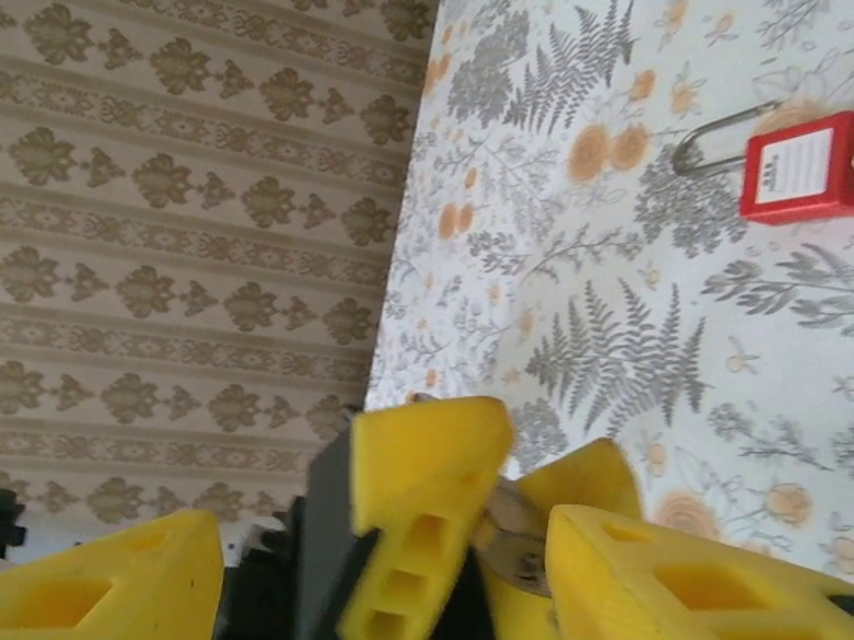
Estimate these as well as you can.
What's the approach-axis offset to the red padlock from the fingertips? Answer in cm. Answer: 17.7
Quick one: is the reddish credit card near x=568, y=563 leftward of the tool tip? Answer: Reddish credit card not found.
